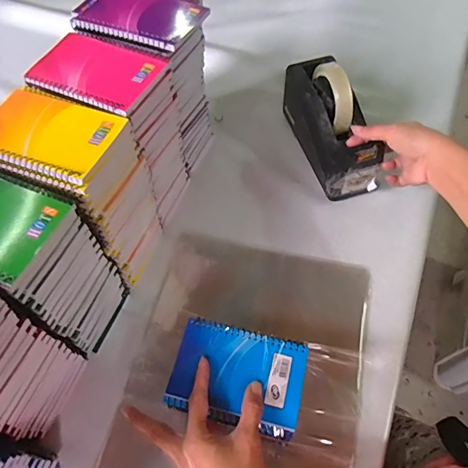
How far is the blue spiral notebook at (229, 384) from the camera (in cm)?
40.8
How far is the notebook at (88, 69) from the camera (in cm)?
42.6
